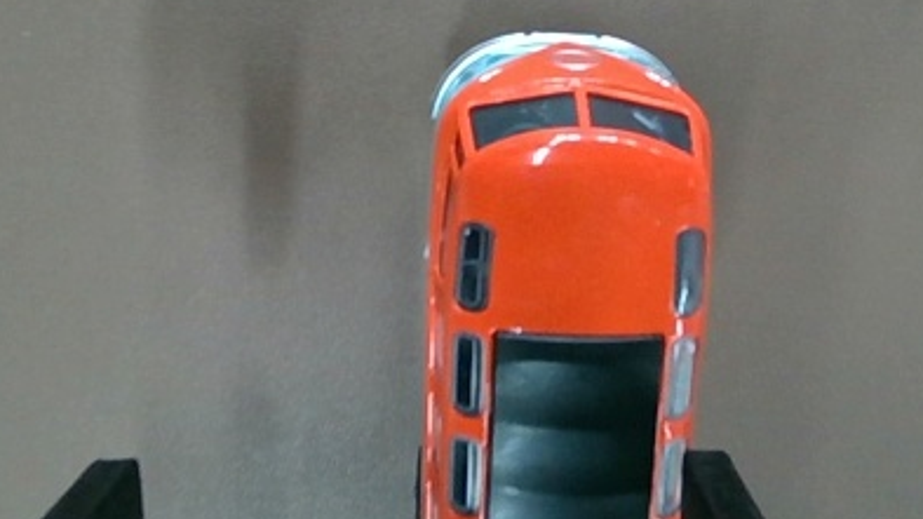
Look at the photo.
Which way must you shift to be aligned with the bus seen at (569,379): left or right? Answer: Right
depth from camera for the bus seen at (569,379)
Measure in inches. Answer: 5.5 inches
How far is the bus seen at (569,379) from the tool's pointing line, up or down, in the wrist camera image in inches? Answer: 1.0 inches up
